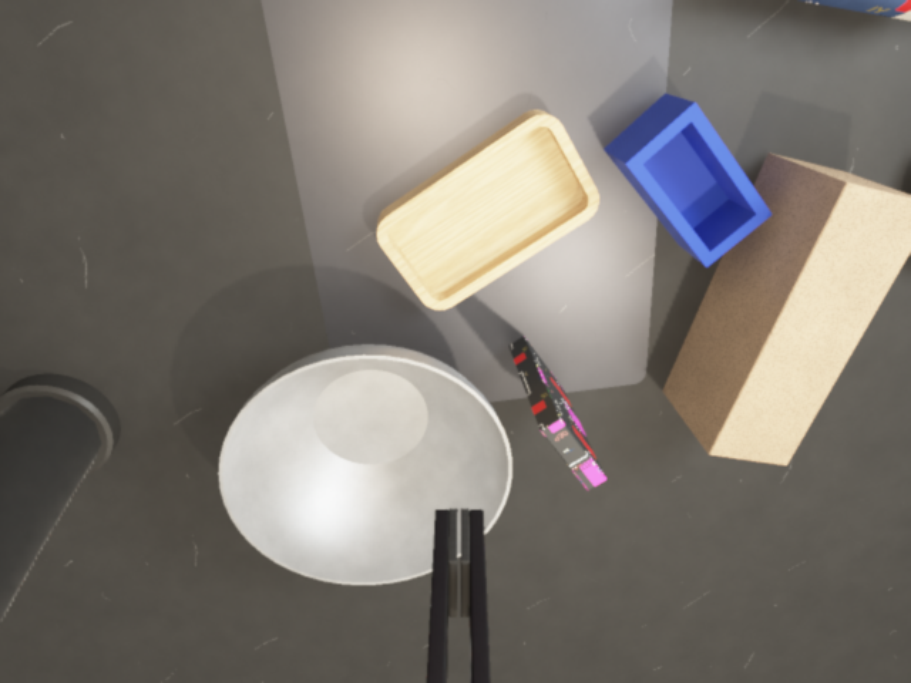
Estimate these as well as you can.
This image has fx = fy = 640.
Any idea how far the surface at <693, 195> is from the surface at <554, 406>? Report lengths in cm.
19.2
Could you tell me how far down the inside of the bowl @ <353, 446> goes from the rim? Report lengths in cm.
8.0
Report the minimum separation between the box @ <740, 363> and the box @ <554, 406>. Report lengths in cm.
9.0
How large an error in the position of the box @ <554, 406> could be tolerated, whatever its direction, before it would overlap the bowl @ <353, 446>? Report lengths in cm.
2.5
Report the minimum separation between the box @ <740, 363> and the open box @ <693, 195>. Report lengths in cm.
0.8
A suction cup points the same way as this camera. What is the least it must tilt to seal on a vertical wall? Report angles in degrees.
62
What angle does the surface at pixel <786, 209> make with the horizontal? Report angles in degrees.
90
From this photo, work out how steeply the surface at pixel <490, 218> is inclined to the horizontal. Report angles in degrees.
0
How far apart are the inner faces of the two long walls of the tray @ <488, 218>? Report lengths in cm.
6.9
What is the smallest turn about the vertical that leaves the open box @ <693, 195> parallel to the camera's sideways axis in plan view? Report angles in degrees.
47
